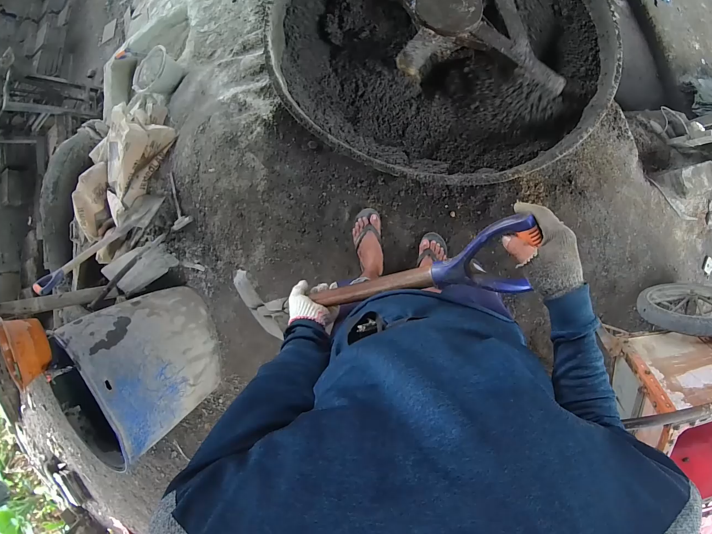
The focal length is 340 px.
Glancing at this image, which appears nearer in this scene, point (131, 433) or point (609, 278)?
point (131, 433)

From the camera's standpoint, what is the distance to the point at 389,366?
29.9 cm

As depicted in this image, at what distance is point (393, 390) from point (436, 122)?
1.339 m

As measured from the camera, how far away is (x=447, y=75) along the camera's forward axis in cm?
131.1

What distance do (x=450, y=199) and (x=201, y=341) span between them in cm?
120.4

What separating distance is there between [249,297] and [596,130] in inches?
57.89

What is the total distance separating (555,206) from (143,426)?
5.808ft

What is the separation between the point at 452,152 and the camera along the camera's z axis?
1345mm

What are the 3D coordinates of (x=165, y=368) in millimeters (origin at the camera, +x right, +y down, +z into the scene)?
(-750, 393, 1121)

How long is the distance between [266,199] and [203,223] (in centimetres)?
41.2

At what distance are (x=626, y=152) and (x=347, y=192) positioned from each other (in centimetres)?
125.4

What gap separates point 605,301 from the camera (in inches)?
45.94

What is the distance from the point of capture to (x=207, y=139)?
1.488 metres

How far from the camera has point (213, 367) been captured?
1.408 m

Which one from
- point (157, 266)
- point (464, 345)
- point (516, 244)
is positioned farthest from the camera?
point (157, 266)

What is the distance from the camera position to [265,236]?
143.4 centimetres

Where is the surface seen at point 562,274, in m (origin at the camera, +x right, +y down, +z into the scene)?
(0.248, 0.012, 0.355)

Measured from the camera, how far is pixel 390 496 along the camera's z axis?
0.161 m

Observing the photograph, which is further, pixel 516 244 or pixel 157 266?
pixel 157 266

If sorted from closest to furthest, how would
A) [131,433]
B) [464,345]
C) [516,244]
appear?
1. [464,345]
2. [516,244]
3. [131,433]

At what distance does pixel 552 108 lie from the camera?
42.85 inches

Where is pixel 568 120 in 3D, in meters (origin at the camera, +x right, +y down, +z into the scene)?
(0.862, -0.605, 1.094)

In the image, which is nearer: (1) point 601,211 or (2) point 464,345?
(2) point 464,345
